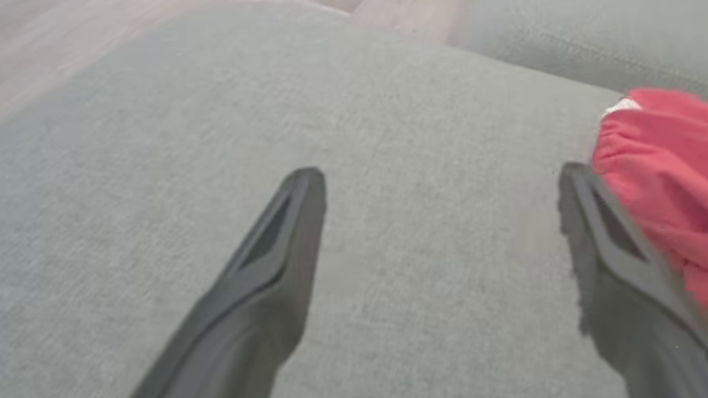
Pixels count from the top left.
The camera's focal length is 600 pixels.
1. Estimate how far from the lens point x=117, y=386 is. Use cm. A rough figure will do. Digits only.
21
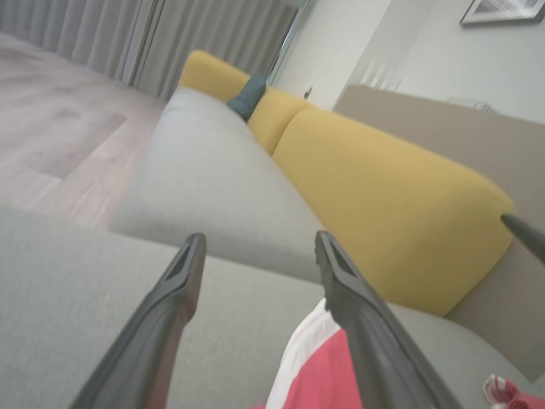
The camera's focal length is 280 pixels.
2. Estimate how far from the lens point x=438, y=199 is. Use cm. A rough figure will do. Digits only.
65
